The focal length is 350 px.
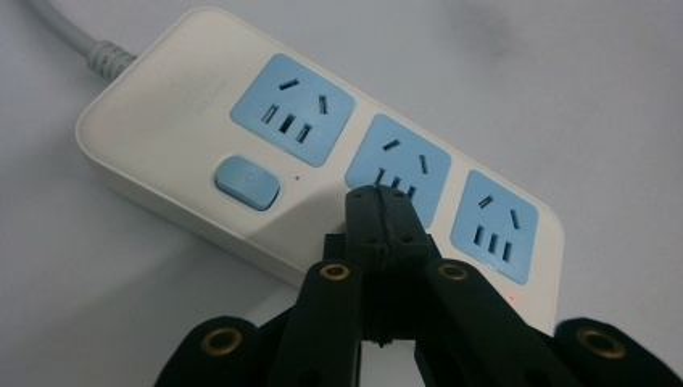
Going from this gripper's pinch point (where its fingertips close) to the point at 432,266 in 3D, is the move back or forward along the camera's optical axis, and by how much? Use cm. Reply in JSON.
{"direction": "back", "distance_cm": 3.9}

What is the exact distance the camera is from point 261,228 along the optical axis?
4.05 inches

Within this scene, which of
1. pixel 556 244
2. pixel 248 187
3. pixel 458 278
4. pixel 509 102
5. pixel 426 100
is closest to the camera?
pixel 458 278

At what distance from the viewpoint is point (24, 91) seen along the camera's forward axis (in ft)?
0.397

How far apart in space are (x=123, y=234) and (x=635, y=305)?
0.235 m

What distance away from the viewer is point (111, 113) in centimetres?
10.0

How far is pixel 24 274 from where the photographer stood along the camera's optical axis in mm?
104

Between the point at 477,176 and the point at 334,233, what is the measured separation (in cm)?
6.4

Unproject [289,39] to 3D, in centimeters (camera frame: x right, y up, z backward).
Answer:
(-2.5, 7.4, -16.6)

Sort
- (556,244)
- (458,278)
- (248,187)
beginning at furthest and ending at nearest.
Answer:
(556,244), (248,187), (458,278)

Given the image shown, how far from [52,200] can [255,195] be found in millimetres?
69

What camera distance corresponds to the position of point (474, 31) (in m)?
0.213

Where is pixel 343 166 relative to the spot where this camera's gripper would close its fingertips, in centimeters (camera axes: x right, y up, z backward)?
(-0.9, 1.6, -0.4)

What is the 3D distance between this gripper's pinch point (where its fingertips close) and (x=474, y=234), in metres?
0.040

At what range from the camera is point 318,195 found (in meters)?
0.111

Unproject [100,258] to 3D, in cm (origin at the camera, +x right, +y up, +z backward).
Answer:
(-7.7, -2.1, -11.1)

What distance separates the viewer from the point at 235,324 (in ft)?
0.197

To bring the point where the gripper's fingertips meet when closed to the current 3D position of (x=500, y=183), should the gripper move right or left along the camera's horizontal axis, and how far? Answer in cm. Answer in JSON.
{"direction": "right", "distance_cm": 5.3}

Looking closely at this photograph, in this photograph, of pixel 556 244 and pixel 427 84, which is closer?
pixel 556 244

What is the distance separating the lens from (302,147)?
11.5 centimetres

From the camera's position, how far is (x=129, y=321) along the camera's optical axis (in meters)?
0.108

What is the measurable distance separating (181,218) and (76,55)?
0.080 metres

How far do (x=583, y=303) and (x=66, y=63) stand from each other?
0.244m

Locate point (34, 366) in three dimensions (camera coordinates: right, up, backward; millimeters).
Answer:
(-87, -49, -98)

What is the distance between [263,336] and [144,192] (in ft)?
0.214

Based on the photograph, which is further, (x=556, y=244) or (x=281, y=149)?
(x=556, y=244)
